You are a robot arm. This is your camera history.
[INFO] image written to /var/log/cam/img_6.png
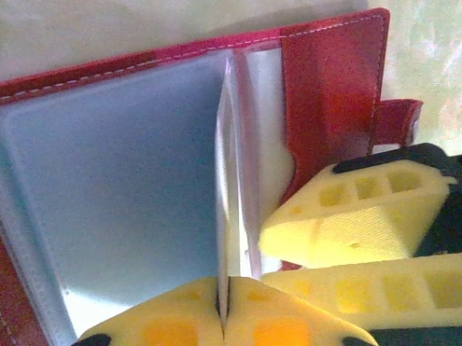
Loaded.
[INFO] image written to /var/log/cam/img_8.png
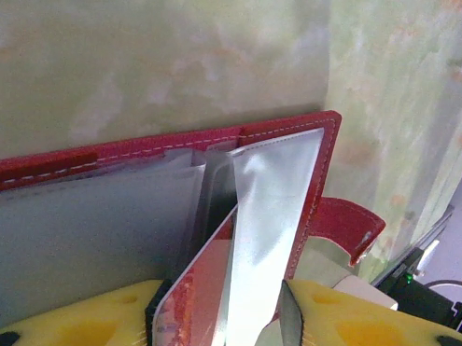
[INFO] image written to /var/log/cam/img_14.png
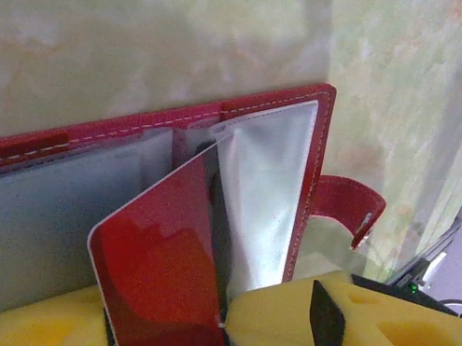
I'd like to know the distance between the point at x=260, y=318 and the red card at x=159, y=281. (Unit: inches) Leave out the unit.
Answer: 1.5
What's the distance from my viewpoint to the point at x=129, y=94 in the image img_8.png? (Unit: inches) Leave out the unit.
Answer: 3.0
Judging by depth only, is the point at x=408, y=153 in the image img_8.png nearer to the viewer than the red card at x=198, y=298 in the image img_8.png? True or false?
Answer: false
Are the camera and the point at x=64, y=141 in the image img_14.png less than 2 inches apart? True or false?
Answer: false
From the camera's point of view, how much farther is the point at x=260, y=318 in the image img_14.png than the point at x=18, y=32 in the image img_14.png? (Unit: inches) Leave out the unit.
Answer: 1.8
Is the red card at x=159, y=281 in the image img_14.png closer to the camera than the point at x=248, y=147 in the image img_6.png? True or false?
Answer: true
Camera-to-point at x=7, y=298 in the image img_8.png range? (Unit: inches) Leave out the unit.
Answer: 2.6
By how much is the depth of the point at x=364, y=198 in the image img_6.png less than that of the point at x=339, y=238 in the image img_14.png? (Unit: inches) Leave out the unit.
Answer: 3.7
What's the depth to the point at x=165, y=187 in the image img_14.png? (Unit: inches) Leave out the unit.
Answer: 3.1
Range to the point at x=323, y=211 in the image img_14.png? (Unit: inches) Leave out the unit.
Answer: 6.7
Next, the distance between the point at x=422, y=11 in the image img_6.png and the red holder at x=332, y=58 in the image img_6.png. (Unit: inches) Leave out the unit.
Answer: 2.8
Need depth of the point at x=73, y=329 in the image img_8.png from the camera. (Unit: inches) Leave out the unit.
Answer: 2.8
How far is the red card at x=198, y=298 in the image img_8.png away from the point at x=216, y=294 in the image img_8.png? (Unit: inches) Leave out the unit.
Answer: 0.5
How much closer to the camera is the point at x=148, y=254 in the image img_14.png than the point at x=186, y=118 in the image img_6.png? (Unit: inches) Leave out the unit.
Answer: 1.0
